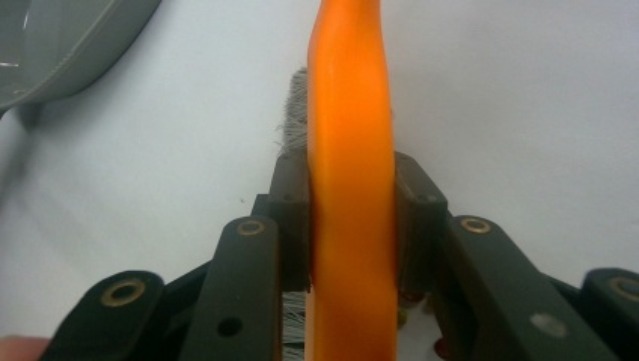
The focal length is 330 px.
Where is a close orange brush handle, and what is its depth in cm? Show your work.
Location: (351, 312)
Endpoints: (311, 180), (392, 180)
Span in the image = 392 - 311 = 81 px
Actual span: about 2.0 cm
Distance from the camera = focal length * actual span / span in the image = 330 * 2.0 / 81 = 8.1 cm
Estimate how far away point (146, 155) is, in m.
0.191
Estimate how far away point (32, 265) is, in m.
0.214
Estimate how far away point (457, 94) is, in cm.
12.8
